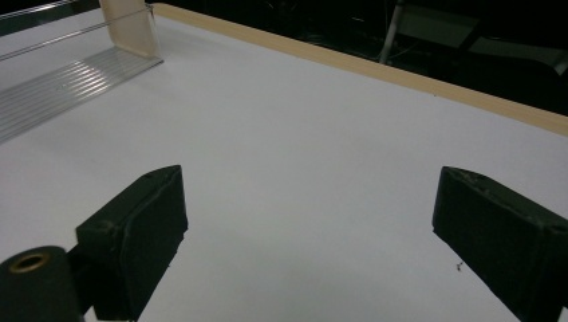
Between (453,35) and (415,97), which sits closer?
(415,97)

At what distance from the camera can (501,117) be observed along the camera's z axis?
13.85 inches

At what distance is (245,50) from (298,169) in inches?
10.20

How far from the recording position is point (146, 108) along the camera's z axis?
336 mm

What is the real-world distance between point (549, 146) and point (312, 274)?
0.309 metres

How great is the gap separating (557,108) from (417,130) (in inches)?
28.77

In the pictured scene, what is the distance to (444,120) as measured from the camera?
1.125ft

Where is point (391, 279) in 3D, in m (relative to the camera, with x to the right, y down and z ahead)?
(0.078, 0.085, 0.208)

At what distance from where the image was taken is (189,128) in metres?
0.314

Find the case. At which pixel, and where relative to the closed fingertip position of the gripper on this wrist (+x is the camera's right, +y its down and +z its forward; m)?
[130,26], offset (-0.217, -0.189, 0.281)

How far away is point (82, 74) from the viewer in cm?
37.6

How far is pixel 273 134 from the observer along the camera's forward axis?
1.028ft

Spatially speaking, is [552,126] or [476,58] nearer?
[552,126]

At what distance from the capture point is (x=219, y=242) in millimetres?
222

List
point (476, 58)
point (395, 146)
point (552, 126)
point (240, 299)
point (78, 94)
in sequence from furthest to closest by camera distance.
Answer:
1. point (476, 58)
2. point (552, 126)
3. point (78, 94)
4. point (395, 146)
5. point (240, 299)

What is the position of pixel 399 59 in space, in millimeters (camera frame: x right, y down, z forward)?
(712, -615, 1772)

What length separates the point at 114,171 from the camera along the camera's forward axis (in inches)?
10.49

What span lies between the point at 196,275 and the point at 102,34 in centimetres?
44.7
